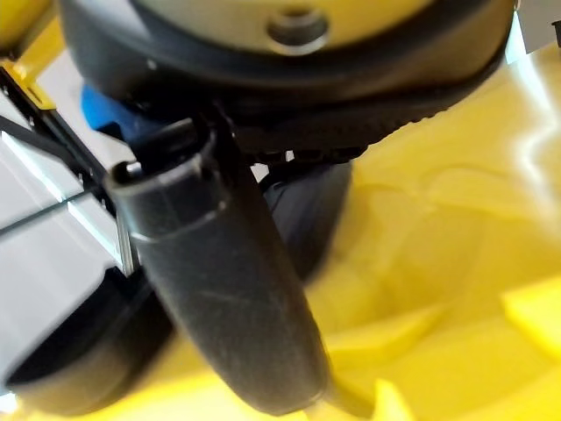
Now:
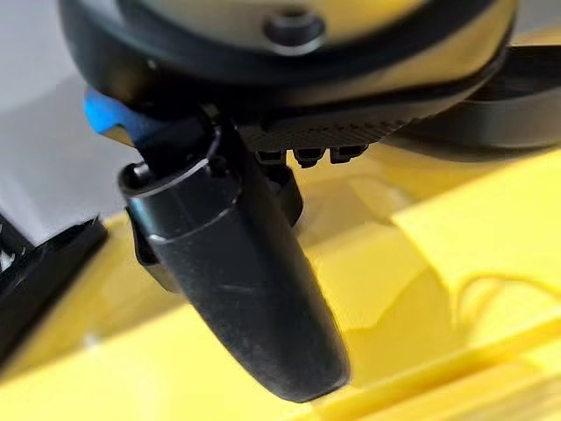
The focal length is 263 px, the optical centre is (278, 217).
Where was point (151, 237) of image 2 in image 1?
on the gripper
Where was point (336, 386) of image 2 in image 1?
on the gripper
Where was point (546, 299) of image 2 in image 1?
out of view
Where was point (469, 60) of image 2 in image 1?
on the gripper
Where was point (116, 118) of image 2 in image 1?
on the gripper
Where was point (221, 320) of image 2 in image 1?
on the gripper
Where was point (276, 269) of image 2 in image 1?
on the gripper
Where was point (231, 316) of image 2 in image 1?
on the gripper
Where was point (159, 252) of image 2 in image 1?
on the gripper
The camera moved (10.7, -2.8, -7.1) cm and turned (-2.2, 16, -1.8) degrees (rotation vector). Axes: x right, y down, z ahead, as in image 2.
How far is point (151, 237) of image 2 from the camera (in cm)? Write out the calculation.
In image 1: it moves with the camera, so can't triangulate
Depth ≈ 6.2 cm
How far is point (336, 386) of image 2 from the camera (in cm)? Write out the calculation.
In image 1: it moves with the camera, so can't triangulate
Depth ≈ 8.6 cm
